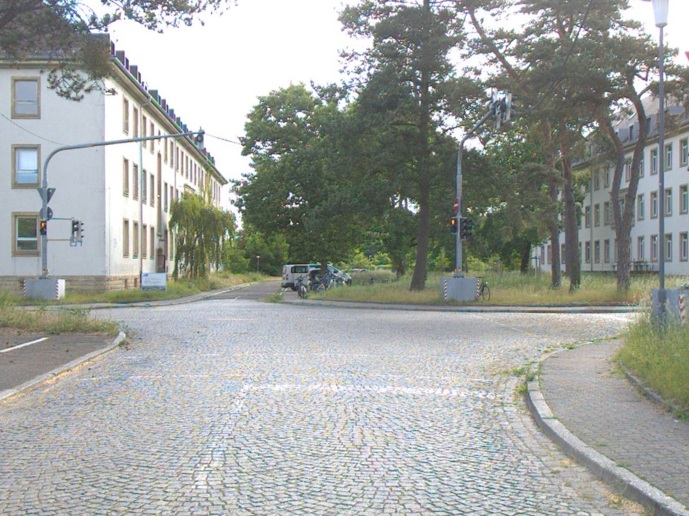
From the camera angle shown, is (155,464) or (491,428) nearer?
(155,464)

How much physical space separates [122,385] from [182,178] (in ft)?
216

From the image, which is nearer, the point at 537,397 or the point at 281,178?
the point at 537,397

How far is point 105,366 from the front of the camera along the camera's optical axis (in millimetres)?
14495

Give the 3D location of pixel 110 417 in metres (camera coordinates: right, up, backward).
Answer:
(-2.46, -1.59, -9.26)

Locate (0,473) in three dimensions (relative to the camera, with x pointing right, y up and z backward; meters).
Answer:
(-2.65, -1.57, -6.77)

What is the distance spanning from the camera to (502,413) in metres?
9.92

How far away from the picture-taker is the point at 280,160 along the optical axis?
2151 inches

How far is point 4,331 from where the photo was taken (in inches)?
758

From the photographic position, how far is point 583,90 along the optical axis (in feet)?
109

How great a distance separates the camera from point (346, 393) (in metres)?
10.9

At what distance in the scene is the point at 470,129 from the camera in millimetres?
37109

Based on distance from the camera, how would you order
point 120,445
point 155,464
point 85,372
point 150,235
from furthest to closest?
point 150,235 → point 85,372 → point 120,445 → point 155,464

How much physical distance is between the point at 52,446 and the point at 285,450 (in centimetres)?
208

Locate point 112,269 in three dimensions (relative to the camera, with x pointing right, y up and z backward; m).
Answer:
(-12.81, -0.63, -48.93)

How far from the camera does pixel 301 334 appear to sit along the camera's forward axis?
20.3 m

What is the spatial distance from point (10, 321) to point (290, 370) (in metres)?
9.41

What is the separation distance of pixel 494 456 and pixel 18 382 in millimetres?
7483

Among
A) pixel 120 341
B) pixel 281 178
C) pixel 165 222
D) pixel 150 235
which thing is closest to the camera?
pixel 120 341

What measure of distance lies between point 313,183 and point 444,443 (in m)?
47.2

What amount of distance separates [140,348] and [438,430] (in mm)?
10080

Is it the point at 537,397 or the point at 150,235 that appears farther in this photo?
the point at 150,235

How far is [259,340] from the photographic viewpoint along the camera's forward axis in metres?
18.7
